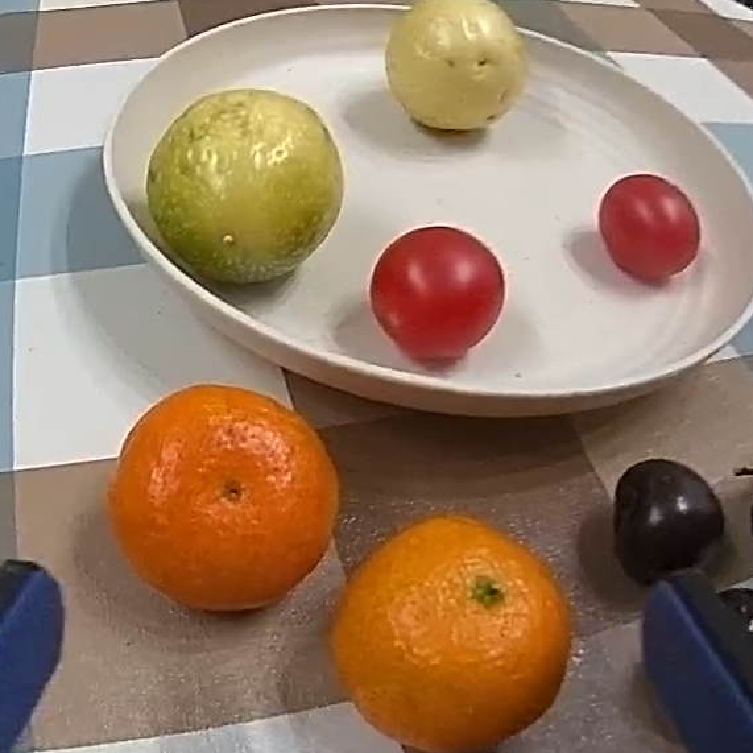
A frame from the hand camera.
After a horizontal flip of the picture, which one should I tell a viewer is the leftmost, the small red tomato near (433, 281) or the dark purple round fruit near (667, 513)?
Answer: the dark purple round fruit
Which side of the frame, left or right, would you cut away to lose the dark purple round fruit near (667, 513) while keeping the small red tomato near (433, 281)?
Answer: right
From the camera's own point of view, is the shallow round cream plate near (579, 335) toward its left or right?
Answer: right
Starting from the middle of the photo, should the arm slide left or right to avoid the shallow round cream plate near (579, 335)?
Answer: left
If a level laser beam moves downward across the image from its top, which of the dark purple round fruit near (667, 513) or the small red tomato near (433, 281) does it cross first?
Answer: the small red tomato
